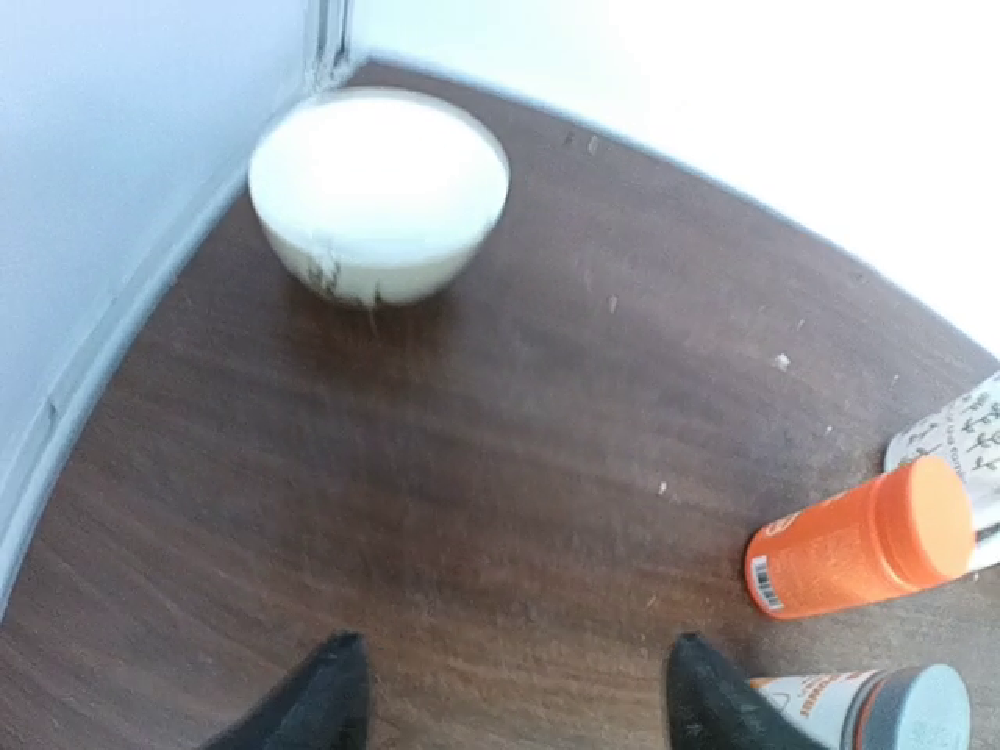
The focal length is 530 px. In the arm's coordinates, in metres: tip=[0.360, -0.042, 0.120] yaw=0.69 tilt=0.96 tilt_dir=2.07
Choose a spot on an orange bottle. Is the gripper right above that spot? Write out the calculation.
Orange bottle: at (891, 538)
Spot straight below the gripper: (441, 659)
Gap right in the image ≈ 0.150 m
Gap up in the image ≈ 0.031 m
Image right, in the arm's axes = (cos(yaw), sin(yaw)) = (cos(0.69), sin(0.69)) = (0.771, 0.637)
Image up, in the arm's axes = (-sin(yaw), cos(yaw)) = (-0.637, 0.771)
Move = gap right × image right + gap up × image up = 0.150 × (0.771, 0.637) + 0.031 × (-0.637, 0.771) = (0.096, 0.119) m
Target = tip + move = (0.360, -0.042) + (0.096, 0.119) = (0.456, 0.077) m
Distance to move = √(0.096² + 0.119²) = 0.153 m
Lined up (within 0.02 m)? 0.153 ≥ 0.02, so no
